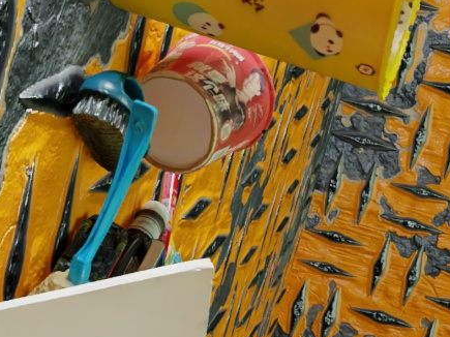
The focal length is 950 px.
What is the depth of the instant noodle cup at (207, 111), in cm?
98.9
